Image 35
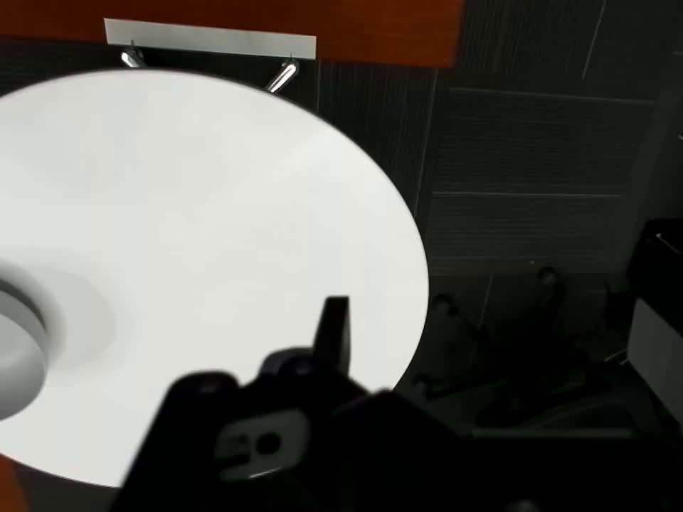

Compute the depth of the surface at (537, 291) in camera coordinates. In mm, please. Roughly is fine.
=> 1945
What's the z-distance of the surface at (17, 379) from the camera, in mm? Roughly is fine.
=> 623
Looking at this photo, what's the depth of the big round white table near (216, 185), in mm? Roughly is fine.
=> 566
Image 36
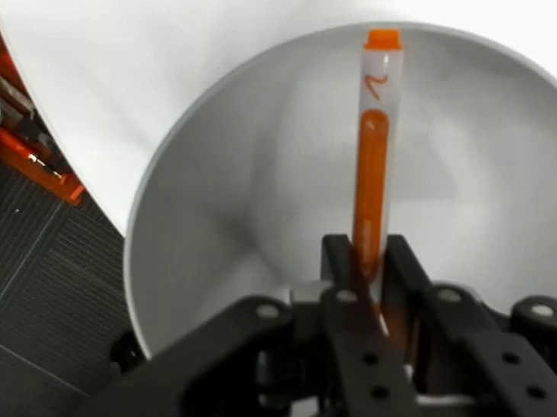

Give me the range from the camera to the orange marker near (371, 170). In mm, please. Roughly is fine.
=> 145
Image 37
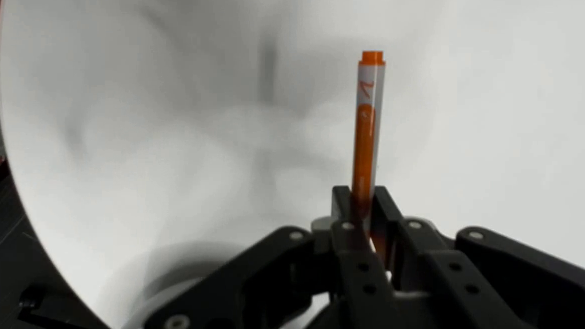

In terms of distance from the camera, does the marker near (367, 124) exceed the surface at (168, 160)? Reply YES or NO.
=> NO
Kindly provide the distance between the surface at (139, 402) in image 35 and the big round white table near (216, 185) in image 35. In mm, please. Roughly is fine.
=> 332
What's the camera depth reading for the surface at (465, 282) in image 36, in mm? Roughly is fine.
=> 257
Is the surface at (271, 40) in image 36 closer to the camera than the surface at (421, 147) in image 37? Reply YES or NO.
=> YES
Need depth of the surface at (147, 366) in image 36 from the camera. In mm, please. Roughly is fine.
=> 102
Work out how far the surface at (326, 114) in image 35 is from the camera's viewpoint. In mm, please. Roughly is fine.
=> 1467
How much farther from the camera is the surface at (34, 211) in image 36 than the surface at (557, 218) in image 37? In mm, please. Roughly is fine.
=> 692
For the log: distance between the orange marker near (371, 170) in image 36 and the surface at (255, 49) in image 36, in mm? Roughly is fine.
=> 105
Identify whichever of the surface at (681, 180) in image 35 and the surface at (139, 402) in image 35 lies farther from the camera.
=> surface at (681, 180) in image 35
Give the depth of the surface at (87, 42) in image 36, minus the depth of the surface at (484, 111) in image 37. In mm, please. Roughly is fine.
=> -53
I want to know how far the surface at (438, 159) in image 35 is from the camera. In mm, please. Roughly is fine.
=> 1588
